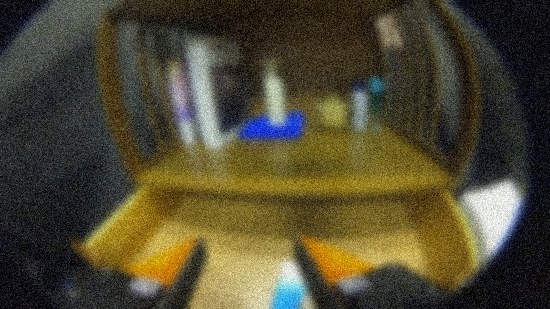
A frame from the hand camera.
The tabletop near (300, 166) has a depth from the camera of 28 cm.
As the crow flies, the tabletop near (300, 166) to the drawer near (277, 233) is 14 cm.
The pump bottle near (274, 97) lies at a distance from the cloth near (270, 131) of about 10 cm.
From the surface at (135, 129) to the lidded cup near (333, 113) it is 83 cm.
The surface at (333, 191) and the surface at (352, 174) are 5 cm apart.
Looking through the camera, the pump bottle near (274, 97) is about 42 cm away.
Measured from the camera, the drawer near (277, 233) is 30 cm away.
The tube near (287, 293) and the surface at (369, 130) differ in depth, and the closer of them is the tube near (287, 293).
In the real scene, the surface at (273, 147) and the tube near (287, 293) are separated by 29 cm, point to point.
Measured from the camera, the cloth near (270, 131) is 41 cm away.
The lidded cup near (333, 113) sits 40 cm from the camera.
